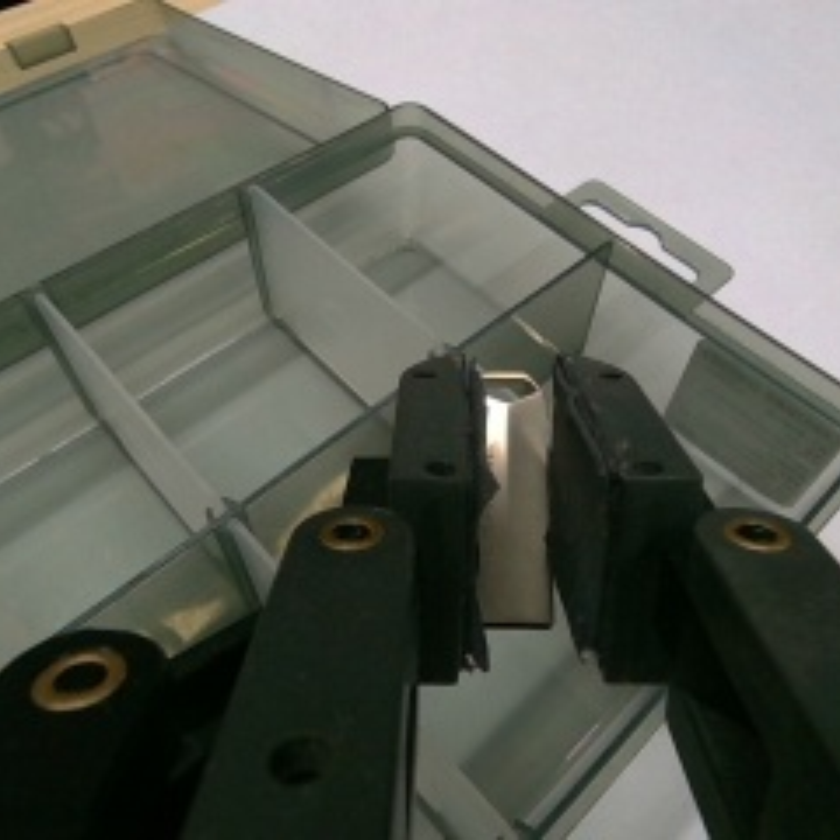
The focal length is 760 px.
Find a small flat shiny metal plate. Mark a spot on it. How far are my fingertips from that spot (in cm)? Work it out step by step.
Where the fingertips would meet: pixel (523, 470), depth ≈ 11.4 cm
Small flat shiny metal plate: pixel (512, 509), depth ≈ 9.5 cm
Forward = object depth - fingertip depth = 9.5 - 11.4 = -1.9 cm
Right of the fingertips ≈ -0.3 cm
Down from the fingertips ≈ 0.4 cm
Distance = √(forward² + right² + down²) = √((-1.9)² + (-0.3)² + 0.4²) = 2.0 cm
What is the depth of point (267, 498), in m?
0.12
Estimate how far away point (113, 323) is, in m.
0.17
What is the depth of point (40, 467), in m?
0.17
